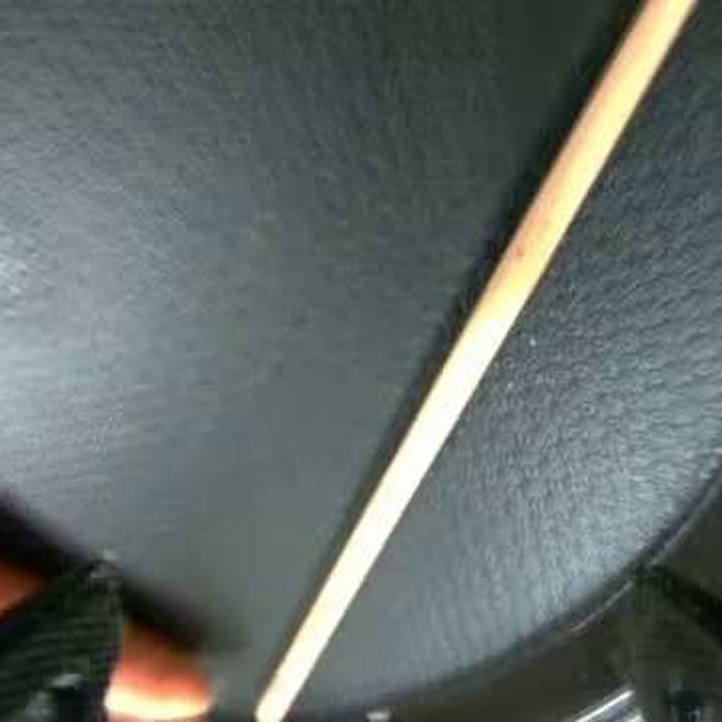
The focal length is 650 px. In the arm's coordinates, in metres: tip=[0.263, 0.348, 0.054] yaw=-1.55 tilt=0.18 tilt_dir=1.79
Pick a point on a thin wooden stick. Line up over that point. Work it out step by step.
Thin wooden stick: pixel (500, 307)
Going straight down, the gripper lands at: (421, 400)
Error right in the image ≈ 0.015 m
Error up in the image ≈ 0.024 m
Image right, in the arm's axes = (cos(yaw), sin(yaw)) = (cos(-1.55), sin(-1.55)) = (0.021, -1.000)
Image up, in the arm's axes = (-sin(yaw), cos(yaw)) = (1.000, 0.021)
Move = error right × image right + error up × image up = 0.015 × (0.021, -1.000) + 0.024 × (1.000, 0.021) = (0.024, -0.014) m
New position = tip + move = (0.263, 0.348) + (0.024, -0.014) = (0.287, 0.334) m
Distance to move = √(0.024² + (-0.014)²) = 0.028 m
Lined up before moving (within 0.02 m)? 0.028 ≥ 0.02, so no
